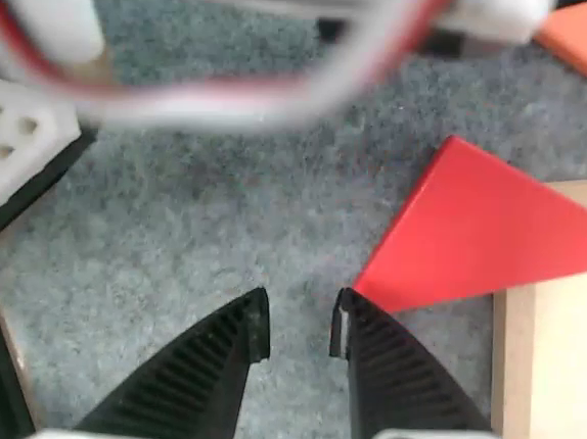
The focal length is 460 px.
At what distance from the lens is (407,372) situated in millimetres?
93

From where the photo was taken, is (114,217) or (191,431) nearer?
(191,431)

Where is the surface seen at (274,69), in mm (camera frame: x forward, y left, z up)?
(140, 6, 45)

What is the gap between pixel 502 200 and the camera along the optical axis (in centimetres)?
14.7

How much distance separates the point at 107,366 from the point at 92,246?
4.4 centimetres

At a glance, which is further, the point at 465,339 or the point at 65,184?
the point at 465,339

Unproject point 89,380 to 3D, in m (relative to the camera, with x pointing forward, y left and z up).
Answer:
(0.164, 0.072, -0.057)

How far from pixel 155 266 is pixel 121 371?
0.042 meters

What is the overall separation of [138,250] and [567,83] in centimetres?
14.7

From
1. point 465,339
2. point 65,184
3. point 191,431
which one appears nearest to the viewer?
point 191,431

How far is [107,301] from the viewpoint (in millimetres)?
156

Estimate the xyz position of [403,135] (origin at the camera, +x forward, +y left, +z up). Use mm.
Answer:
(149, -35, 27)

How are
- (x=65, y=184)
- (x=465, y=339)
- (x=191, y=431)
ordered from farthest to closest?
(x=465, y=339)
(x=65, y=184)
(x=191, y=431)

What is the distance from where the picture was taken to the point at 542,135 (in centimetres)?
15.2

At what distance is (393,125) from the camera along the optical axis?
0.485ft

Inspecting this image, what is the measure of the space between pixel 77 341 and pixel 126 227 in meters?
0.046

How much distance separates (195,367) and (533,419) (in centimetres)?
14.6

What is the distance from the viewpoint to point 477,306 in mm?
169

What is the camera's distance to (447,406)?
0.276 feet

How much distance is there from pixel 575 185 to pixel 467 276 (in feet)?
0.156

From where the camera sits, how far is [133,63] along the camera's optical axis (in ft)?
0.448

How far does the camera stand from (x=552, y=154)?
154mm
